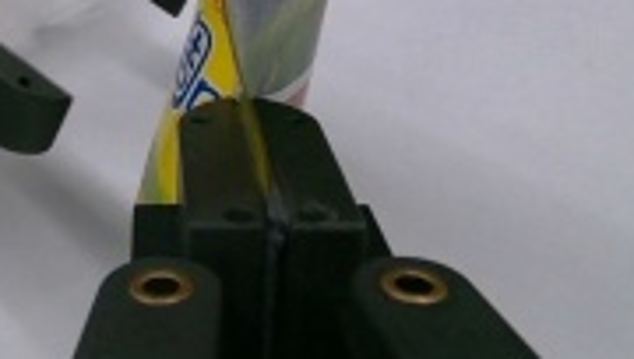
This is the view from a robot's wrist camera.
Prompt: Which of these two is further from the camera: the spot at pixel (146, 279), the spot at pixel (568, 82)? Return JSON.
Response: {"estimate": "spot at pixel (568, 82)"}

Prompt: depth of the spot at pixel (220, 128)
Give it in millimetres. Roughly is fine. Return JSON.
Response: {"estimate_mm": 104}

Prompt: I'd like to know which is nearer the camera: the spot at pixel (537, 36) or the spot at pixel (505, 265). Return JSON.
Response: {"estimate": "spot at pixel (505, 265)"}

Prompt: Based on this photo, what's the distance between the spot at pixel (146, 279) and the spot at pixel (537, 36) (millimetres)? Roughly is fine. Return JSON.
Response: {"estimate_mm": 301}

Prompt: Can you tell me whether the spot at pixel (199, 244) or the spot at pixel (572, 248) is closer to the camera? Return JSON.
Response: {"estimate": "spot at pixel (199, 244)"}

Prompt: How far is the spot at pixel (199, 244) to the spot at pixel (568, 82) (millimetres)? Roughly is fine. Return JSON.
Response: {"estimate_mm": 270}

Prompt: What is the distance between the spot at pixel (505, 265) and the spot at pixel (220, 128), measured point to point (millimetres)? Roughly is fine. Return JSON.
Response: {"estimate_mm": 170}

